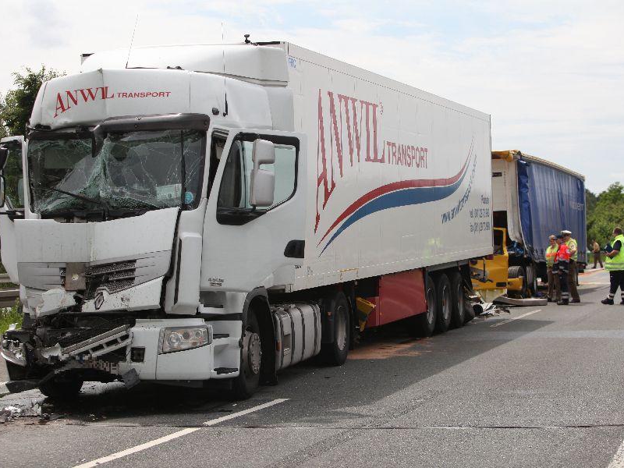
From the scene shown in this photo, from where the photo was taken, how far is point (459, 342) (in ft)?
54.0

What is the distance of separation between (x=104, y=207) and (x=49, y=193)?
2.27 ft

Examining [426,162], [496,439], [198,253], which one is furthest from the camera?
[426,162]

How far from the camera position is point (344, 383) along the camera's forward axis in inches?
458

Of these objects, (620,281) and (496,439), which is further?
(620,281)

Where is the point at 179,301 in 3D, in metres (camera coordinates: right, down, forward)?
(-1.22, 0.62, 9.30)

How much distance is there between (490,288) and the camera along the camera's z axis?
77.9 feet

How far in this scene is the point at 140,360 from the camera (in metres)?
9.38

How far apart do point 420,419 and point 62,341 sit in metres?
3.38

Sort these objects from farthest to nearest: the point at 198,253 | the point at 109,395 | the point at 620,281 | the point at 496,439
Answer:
the point at 620,281 > the point at 109,395 > the point at 198,253 > the point at 496,439

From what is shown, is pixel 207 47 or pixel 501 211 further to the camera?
pixel 501 211

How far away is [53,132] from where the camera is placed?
33.0ft

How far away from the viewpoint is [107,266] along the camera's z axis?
9419 mm

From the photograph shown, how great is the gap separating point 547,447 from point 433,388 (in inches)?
133

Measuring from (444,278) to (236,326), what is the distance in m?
9.31

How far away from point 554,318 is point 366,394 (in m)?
10.9

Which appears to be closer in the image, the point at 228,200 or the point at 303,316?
the point at 228,200

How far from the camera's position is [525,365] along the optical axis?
12.8 meters

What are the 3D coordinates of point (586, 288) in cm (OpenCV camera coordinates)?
(917, 181, 3405)

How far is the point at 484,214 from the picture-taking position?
68.7 ft

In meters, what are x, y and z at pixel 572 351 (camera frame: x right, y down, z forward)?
(3.67, 1.66, 14.36)

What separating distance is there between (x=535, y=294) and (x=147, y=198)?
1976cm

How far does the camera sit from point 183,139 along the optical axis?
383 inches
